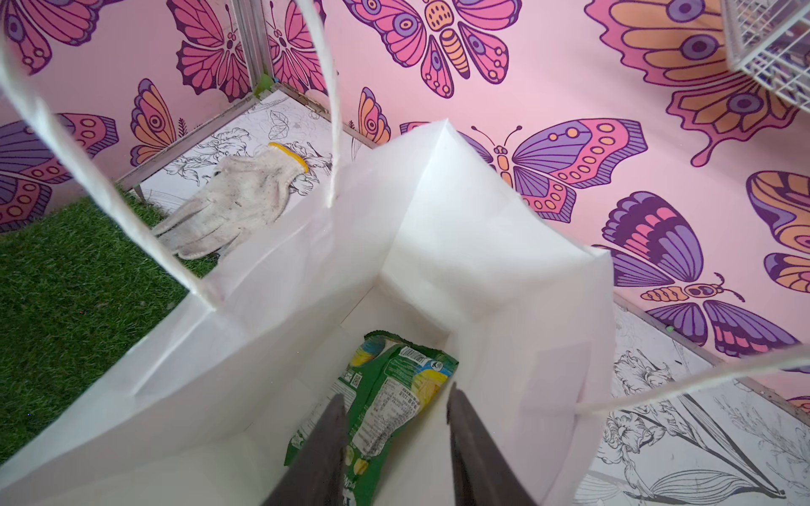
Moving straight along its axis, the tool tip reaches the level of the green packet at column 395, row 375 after 128 millimetres.
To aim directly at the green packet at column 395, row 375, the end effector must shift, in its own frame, down.
